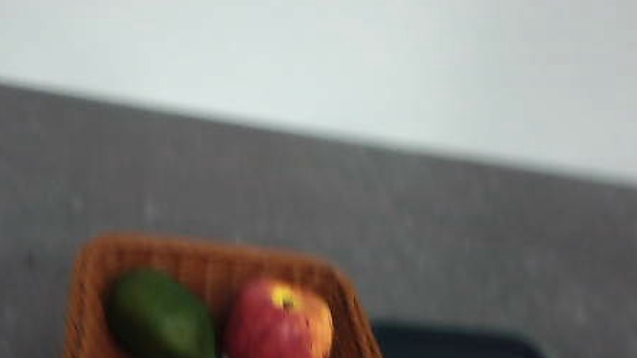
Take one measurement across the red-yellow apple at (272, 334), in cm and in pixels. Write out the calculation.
True size ≈ 6.7 cm
Opposite edges: (228, 318), (328, 355)
Size in pixels = √((328 − 228)² + (355 − 318)²) = 107 px
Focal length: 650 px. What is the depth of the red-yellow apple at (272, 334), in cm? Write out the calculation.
Depth = focal length × true size / size in pixels = 650 × 6.7 / 107 = 40.7 cm
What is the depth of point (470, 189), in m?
0.78
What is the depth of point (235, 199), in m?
0.64
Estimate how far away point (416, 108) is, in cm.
78.5
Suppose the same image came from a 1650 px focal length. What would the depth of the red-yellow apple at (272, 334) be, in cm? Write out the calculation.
Depth = focal length × true size / size in pixels = 1650 × 6.7 / 107 = 103.3 cm
